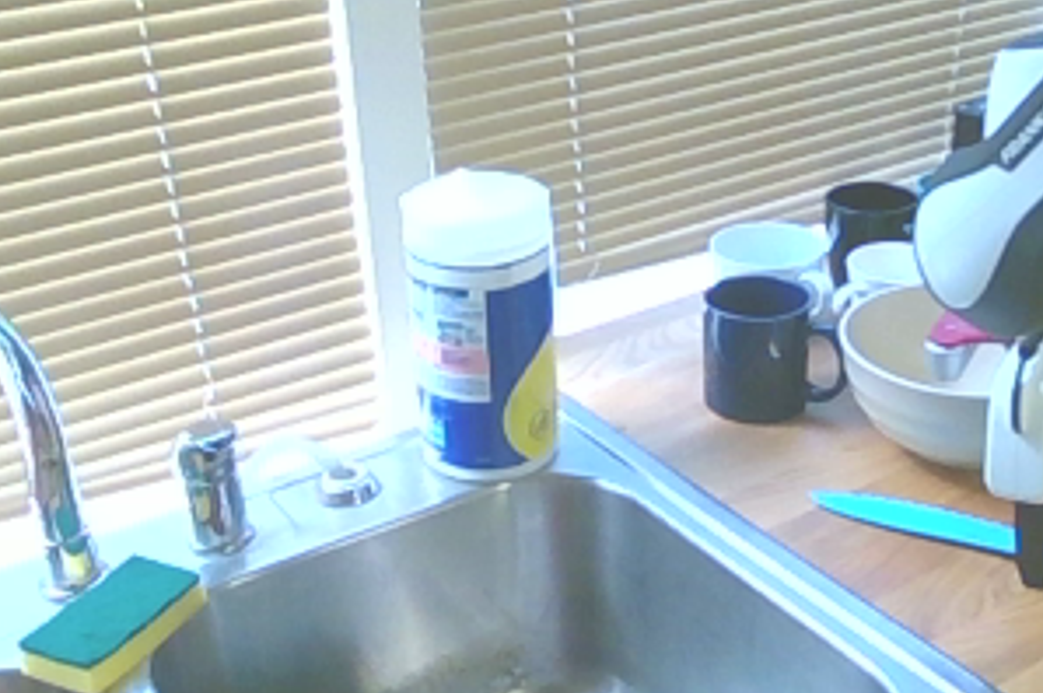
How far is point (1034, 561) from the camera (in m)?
0.868
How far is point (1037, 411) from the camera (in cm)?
77.8
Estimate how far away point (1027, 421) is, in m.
0.781
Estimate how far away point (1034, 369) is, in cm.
79.4
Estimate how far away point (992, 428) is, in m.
0.793
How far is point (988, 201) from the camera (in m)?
0.670
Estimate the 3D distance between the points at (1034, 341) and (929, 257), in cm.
12.6
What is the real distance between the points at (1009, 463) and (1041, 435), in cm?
2.5
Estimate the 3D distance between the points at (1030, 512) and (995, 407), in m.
0.099
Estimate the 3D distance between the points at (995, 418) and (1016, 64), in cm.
19.8
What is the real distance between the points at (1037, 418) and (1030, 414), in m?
0.004
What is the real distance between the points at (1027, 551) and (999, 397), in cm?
13.5
